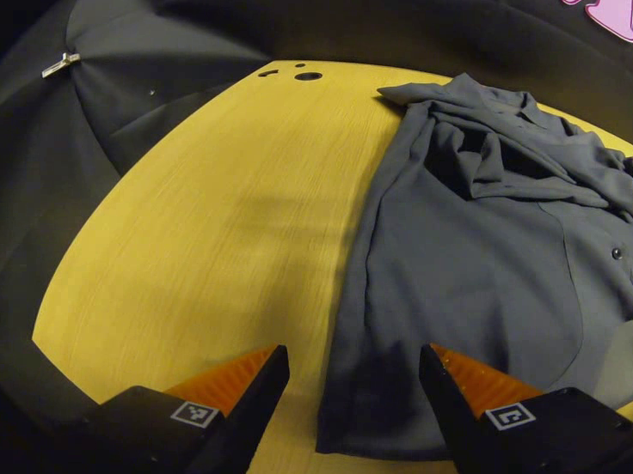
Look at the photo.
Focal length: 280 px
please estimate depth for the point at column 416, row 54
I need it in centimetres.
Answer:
Depth: 42.7 cm.
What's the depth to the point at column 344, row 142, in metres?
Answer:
About 0.306 m.
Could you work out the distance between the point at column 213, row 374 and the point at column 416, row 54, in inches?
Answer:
My estimate is 25.5 in.
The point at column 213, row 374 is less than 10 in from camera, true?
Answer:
yep
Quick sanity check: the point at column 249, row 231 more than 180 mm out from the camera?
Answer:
yep
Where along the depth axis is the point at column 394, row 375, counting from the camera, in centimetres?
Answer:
The depth is 15.3 cm.
